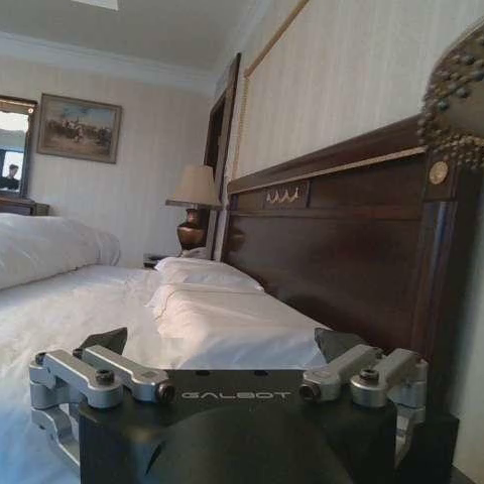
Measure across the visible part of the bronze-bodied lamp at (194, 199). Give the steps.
Actual size ≈ 56.6 cm
Opposite edges: (177, 235), (211, 168)
Apparent size = √((211 − 177)² + (235 − 168)²) = 75 px
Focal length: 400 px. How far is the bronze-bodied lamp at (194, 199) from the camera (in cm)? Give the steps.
Depth = focal length × actual size / apparent size = 400 × 56.6 / 75 = 301.9 cm
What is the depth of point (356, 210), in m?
1.061
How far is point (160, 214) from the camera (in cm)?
422.7
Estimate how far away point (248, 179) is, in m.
2.116
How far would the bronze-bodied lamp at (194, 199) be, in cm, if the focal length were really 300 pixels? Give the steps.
Depth = focal length × actual size / apparent size = 300 × 56.6 / 75 = 226.4 cm
